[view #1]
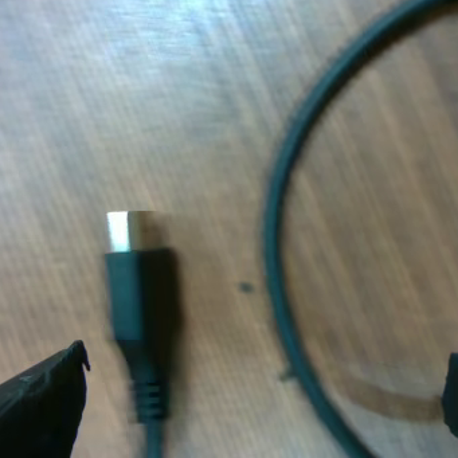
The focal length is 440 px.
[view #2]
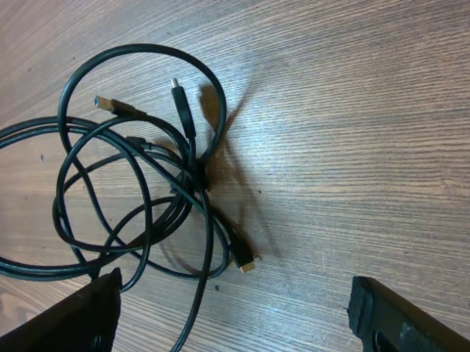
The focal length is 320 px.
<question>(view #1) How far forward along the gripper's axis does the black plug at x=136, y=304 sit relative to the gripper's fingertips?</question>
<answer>~1.3 cm</answer>
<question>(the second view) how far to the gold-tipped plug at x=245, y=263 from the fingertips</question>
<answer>~18.0 cm</answer>
